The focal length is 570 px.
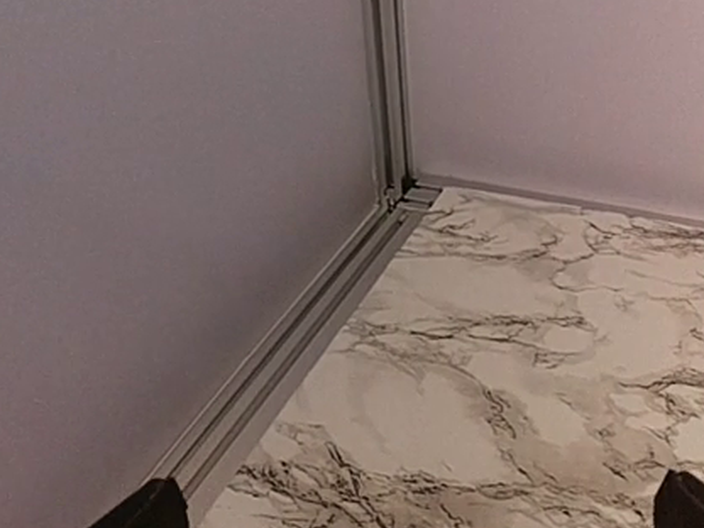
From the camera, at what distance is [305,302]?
1.567ft

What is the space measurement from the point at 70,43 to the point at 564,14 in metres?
0.41

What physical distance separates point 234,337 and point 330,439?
0.14 metres

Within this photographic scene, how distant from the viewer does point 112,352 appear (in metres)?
0.33

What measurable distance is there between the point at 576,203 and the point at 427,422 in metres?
0.30

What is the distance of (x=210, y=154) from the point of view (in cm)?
38.2

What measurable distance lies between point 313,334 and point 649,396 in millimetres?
243

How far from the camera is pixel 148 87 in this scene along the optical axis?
1.046ft

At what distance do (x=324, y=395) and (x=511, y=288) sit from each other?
0.17 meters

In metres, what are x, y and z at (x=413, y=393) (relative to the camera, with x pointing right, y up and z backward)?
(0.039, -0.084, -0.361)

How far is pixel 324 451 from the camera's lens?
33.3 cm

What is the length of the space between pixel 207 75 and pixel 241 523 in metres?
0.28

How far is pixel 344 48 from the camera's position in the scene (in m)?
0.51

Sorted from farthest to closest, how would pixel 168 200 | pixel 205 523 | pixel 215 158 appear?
pixel 215 158 → pixel 168 200 → pixel 205 523

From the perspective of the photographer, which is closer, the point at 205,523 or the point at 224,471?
the point at 205,523

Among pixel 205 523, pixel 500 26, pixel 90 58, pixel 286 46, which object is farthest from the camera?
pixel 500 26

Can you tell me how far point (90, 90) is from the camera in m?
0.28

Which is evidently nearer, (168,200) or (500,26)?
(168,200)

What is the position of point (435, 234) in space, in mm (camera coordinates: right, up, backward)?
(74, 26, -501)

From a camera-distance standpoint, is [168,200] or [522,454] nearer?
[522,454]

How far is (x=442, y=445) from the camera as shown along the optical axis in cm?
32.5

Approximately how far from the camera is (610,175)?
1.695ft

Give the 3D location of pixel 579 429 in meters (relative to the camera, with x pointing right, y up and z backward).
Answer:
(0.135, -0.102, -0.318)
